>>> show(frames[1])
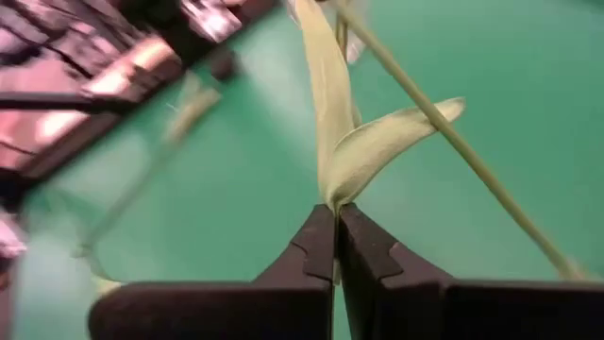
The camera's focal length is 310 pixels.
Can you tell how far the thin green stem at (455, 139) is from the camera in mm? 273 millimetres
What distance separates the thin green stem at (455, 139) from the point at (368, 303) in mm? 246 millimetres
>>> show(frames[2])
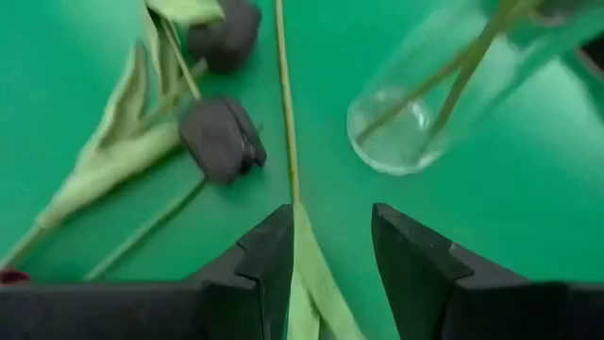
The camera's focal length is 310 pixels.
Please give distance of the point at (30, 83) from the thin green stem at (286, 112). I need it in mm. 149 millimetres
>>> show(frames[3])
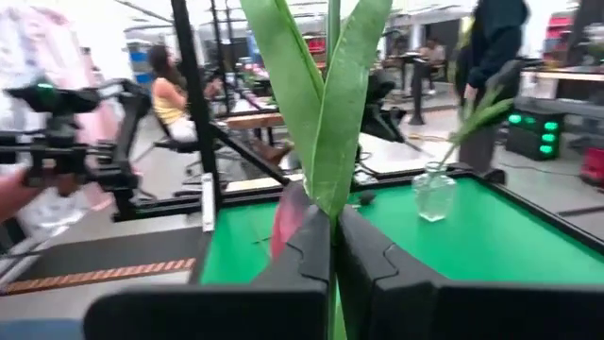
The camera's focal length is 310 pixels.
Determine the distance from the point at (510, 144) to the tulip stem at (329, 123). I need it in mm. 4381 millimetres
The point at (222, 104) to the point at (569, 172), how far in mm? 3324 millimetres
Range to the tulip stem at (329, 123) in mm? 101 millimetres
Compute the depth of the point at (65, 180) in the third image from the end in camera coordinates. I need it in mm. 492 millimetres
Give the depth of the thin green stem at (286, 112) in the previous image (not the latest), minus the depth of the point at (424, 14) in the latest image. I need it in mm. -4431 millimetres
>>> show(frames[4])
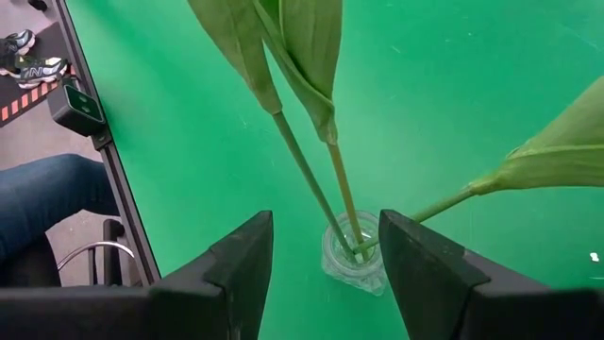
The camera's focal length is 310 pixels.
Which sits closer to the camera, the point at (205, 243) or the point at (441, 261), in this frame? The point at (441, 261)
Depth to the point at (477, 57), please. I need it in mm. 308 millimetres
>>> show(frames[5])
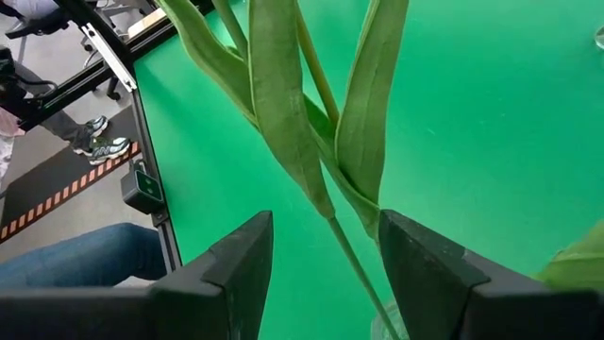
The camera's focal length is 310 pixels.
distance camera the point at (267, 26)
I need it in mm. 90 millimetres
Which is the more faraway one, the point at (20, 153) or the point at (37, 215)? The point at (20, 153)
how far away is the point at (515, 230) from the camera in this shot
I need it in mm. 276 millimetres
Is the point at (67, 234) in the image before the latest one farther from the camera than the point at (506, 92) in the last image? Yes
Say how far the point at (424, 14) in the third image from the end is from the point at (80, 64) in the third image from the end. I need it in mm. 4552 millimetres
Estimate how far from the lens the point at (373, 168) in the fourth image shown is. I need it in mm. 298 millimetres
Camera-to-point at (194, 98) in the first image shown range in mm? 459 millimetres
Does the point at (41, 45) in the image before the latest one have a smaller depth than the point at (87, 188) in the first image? No
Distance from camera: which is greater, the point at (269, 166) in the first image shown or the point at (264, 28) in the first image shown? The point at (264, 28) in the first image shown
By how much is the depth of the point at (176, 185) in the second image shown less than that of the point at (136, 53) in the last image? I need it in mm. 559 millimetres
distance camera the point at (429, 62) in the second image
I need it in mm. 212 millimetres
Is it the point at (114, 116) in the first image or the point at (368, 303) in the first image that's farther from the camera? The point at (114, 116) in the first image
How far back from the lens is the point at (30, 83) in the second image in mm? 177 millimetres
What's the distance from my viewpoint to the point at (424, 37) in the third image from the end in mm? 4723 millimetres
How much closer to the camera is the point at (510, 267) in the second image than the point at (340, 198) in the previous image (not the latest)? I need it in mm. 119 millimetres
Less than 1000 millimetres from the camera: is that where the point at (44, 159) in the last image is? No
